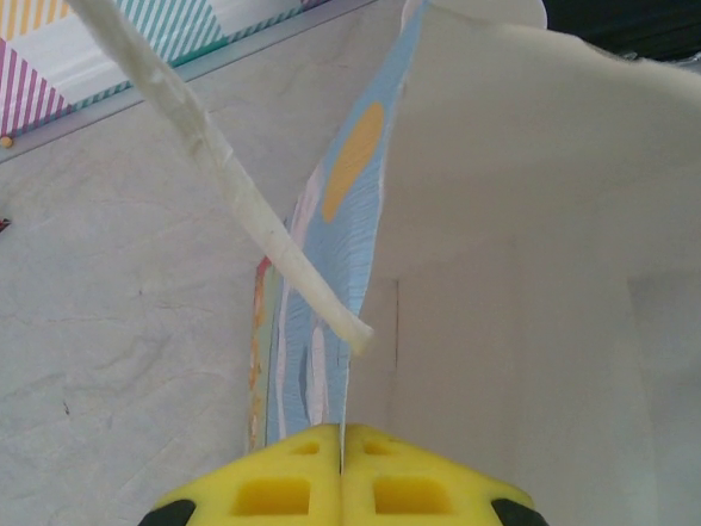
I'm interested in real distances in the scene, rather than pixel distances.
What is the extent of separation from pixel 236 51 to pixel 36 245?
27.4cm

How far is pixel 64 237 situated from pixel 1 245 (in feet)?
0.210

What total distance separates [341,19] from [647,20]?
26.8 cm

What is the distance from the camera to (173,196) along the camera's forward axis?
43.3cm

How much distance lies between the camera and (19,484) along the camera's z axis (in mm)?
370

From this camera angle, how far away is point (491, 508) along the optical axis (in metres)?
0.061

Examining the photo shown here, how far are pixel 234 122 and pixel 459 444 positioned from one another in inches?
13.65

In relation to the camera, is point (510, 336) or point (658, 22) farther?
point (658, 22)

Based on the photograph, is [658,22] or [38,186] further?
[38,186]

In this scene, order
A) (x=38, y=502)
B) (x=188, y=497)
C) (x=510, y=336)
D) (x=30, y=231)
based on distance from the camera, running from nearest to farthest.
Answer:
(x=188, y=497), (x=510, y=336), (x=38, y=502), (x=30, y=231)

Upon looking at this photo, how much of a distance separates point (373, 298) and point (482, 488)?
0.300 meters

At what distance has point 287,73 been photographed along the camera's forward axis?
18.17 inches

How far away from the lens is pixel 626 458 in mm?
300

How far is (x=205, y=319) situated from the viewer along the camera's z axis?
399 mm

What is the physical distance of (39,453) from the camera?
376 millimetres

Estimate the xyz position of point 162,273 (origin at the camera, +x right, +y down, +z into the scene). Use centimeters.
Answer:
(-16.8, 1.0, 41.3)

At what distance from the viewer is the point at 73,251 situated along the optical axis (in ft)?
1.395

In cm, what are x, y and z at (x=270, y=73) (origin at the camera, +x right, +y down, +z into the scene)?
(-8.0, -18.7, 46.3)

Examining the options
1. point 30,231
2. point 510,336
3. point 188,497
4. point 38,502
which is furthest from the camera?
point 30,231

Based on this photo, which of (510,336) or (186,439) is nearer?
(510,336)

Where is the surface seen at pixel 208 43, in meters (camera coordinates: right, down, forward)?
(-0.148, -0.228, 0.486)

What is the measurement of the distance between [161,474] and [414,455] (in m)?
0.359

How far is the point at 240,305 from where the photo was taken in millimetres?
400
